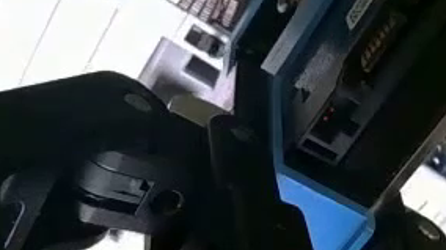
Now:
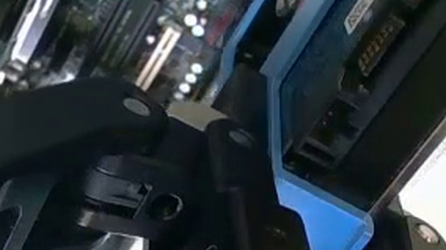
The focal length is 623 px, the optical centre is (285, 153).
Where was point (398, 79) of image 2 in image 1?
moved
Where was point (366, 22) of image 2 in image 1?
moved
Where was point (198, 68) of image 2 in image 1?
out of view
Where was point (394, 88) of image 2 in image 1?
moved
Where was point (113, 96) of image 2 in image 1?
on the gripper
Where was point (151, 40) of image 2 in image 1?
out of view
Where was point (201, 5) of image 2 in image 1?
out of view
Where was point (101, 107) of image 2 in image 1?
on the gripper
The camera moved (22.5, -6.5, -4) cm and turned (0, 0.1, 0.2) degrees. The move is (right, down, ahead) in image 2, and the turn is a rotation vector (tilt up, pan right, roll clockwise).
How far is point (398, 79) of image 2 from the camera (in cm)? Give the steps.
Same point in image 1: it moved, so can't triangulate
Depth by eye ≈ 12.1 cm
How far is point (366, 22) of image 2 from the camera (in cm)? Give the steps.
Same point in image 1: it moved, so can't triangulate
Depth by eye ≈ 12.3 cm
